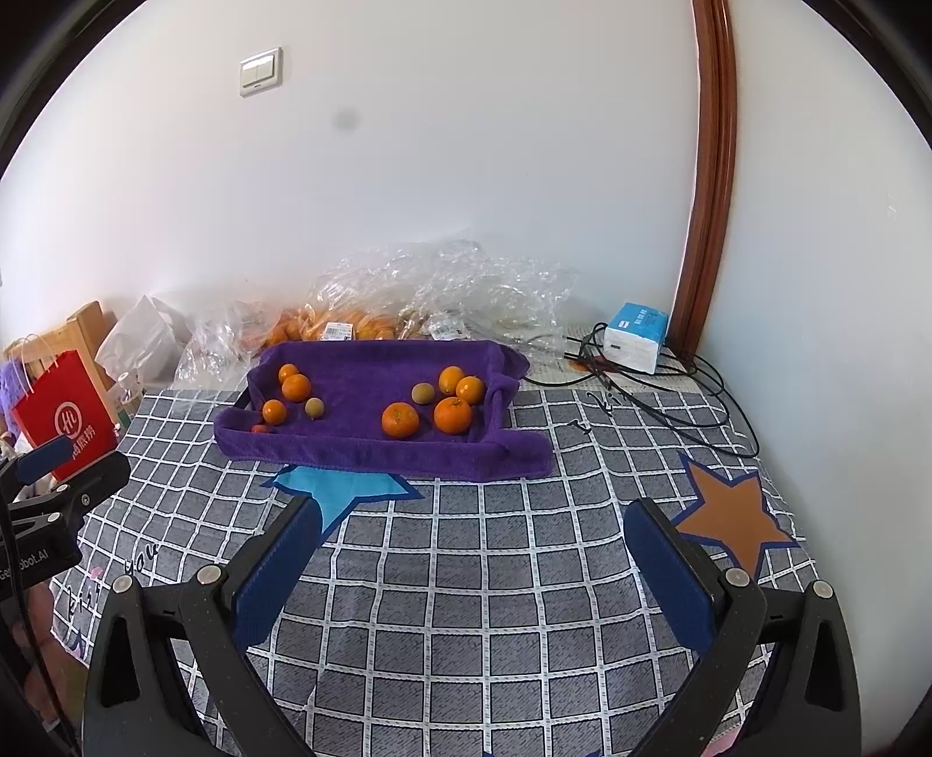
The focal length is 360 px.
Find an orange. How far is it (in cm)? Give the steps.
Location: (451, 413)
Opposite edges: (434, 415), (471, 415)
Span in the image = 471 - 434 = 37 px
Physical span ~ 4.0 cm
Depth = focal length * physical span / span in the image = 360 * 4.0 / 37 = 38.9 cm
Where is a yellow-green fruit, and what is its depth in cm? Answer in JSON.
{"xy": [422, 392], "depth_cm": 42.7}
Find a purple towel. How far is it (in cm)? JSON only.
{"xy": [357, 379], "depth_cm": 47.5}
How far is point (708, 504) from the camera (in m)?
0.308
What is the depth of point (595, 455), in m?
0.361
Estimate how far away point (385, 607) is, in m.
0.238
